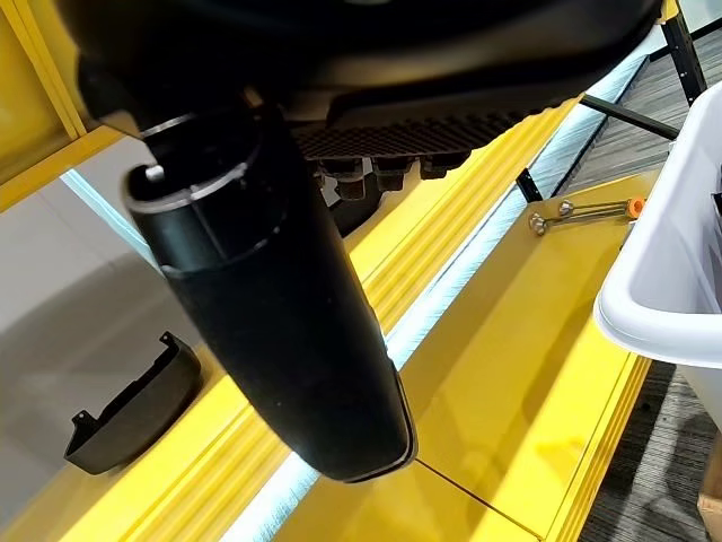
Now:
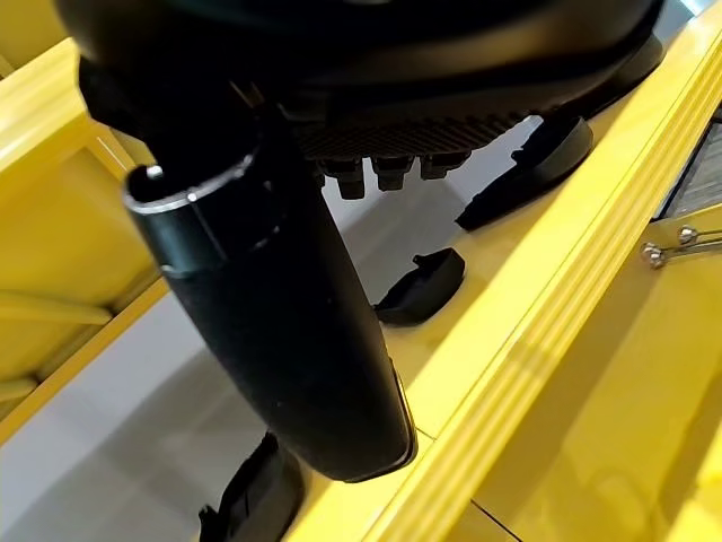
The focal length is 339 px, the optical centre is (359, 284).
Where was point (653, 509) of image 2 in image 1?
[515, 417]
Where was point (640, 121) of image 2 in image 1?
hidden
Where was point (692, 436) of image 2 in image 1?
[549, 360]
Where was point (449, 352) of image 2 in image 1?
[360, 253]
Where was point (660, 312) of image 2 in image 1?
[537, 268]
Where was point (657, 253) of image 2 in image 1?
[541, 222]
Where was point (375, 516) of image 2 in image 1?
hidden
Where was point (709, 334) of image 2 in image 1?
[571, 285]
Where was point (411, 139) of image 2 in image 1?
on the gripper
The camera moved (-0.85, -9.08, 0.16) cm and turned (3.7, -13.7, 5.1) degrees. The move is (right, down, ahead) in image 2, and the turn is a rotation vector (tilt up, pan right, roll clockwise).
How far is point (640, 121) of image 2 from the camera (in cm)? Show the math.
Match in image 1: hidden, so can't triangulate
Depth by eye ~ 45.2 cm
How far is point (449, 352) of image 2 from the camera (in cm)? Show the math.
Match in image 1: (360, 253)
Lens distortion: small
With the camera's turn undone = (360, 253) rotated by (-3.7, 13.7, -5.1) degrees = (441, 271)
Shift in y = 271 - 352 = -81 px
Pixels from centre = 271 - 284 = -13 px
Depth = (focal length * move down - pixels from centre * move ahead) / shift = (339 * (-9.08) - (-13) * 0.16) / (-81) = (-3078.12 - (-2.08)) / (-81) = -3076.04 / (-81) = 38.0 cm
